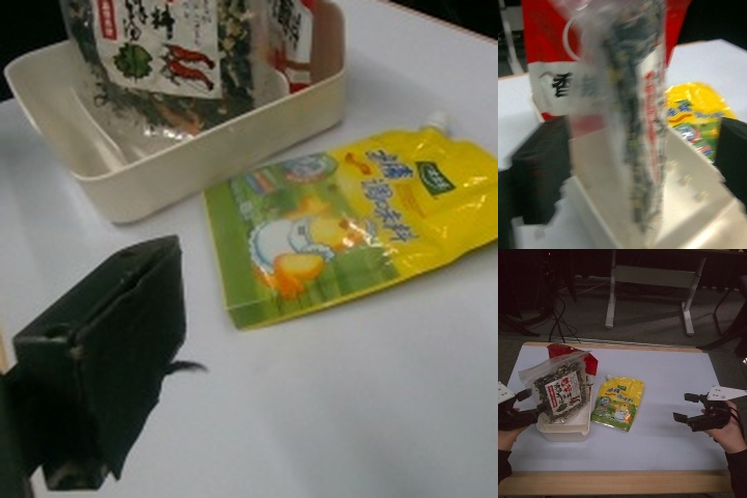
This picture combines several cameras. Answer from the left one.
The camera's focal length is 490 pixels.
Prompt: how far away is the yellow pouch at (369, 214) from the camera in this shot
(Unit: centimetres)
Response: about 30.0 centimetres

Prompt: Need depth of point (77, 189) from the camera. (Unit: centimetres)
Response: about 42.5 centimetres

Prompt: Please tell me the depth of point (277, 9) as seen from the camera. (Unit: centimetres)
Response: about 34.5 centimetres

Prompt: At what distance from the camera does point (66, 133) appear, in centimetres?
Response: about 43.6 centimetres

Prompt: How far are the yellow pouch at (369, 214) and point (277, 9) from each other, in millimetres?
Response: about 164 millimetres

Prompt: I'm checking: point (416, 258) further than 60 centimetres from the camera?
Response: no

